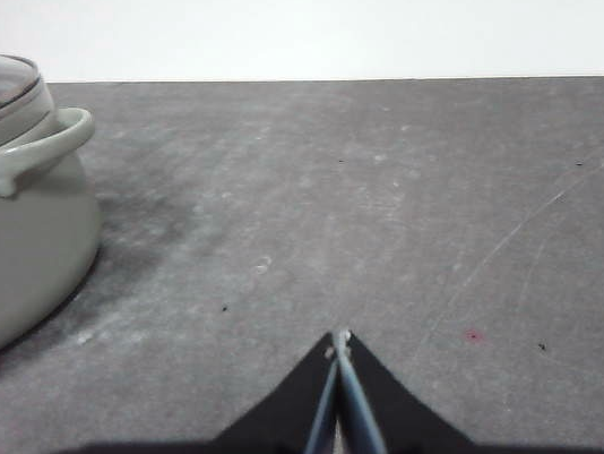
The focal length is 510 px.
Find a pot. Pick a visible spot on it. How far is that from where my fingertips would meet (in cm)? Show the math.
Where the fingertips would meet: at (338, 345), depth: about 13.4 cm
Pot: at (19, 213), depth: about 28.4 cm
Forward = object depth - fingertip depth = 28.4 - 13.4 = 15.0 cm
Right of the fingertips: about -17.7 cm
Down from the fingertips: about -4.4 cm
Straight-line distance = sqrt(forward^2 + right^2 + down^2) = sqrt(15.0^2 + (-17.7)^2 + (-4.4)^2) = 23.6 cm
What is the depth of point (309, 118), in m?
0.627
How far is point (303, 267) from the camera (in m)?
0.364
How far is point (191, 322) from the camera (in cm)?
32.4
